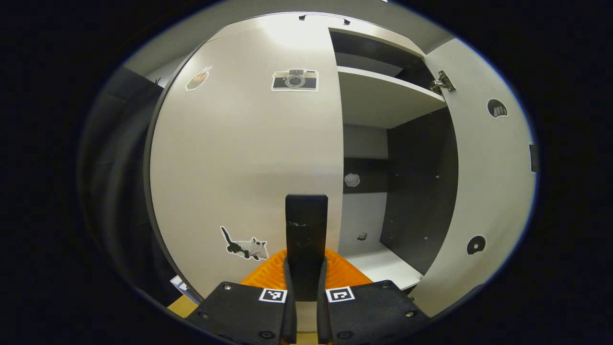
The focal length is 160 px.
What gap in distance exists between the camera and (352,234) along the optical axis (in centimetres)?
47.3

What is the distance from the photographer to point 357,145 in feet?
1.507

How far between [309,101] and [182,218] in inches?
8.54

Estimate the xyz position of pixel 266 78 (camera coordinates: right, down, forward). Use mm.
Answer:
(-47, -127, 142)

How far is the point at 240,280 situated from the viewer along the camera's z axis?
14.4cm

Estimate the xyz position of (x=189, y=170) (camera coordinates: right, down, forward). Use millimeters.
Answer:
(-132, -5, 137)

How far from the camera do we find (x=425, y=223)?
0.273m

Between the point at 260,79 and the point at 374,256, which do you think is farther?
the point at 374,256

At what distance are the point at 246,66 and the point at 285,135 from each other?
128 mm

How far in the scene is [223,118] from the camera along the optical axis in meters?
0.139

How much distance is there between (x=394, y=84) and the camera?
0.178 metres

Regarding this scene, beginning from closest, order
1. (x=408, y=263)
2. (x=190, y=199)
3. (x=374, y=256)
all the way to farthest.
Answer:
(x=190, y=199) → (x=408, y=263) → (x=374, y=256)

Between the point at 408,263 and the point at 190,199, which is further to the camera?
the point at 408,263

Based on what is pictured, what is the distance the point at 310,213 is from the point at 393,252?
18.82 inches

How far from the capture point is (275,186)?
14.5 centimetres

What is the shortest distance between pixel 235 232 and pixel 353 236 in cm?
44.6

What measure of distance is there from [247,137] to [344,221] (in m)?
0.435

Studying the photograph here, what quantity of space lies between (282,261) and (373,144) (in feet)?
1.544

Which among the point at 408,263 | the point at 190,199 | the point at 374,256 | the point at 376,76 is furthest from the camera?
the point at 374,256

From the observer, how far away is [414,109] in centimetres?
24.8

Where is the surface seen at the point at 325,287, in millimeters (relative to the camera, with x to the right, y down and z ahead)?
(12, 80, 70)

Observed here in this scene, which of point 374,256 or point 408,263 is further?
point 374,256

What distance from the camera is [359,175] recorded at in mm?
463
